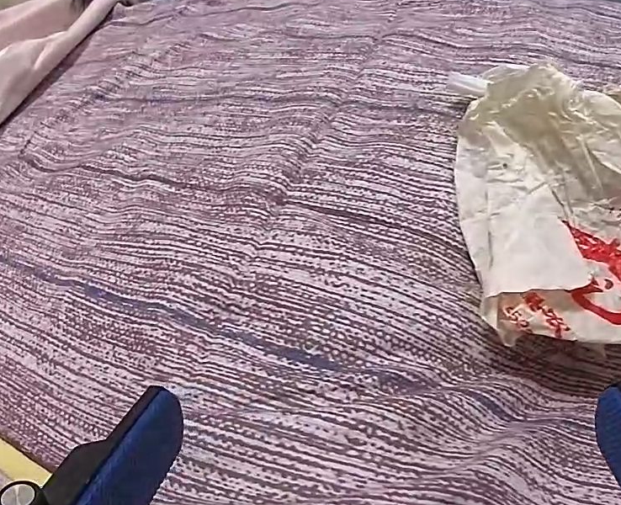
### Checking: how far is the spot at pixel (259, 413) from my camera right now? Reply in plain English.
Approximately 16.3 cm.

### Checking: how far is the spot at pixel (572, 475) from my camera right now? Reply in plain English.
Approximately 14.9 cm.

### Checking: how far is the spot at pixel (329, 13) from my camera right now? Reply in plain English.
Approximately 38.4 cm.

